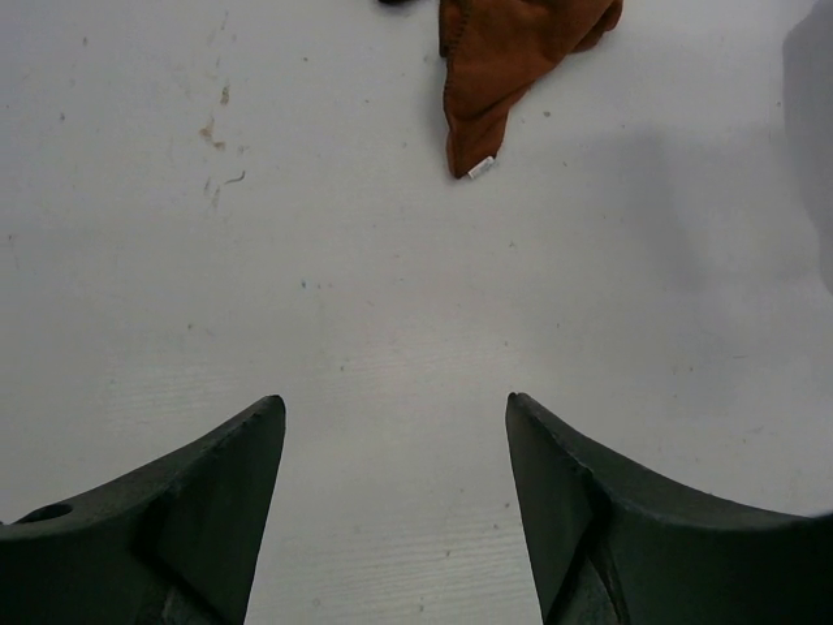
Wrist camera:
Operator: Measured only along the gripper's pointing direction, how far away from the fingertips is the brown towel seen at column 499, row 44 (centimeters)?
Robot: 33.8 cm
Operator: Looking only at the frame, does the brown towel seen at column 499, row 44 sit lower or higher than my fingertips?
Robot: higher
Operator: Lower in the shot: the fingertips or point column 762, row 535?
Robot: point column 762, row 535
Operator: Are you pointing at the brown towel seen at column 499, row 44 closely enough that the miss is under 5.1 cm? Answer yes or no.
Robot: no
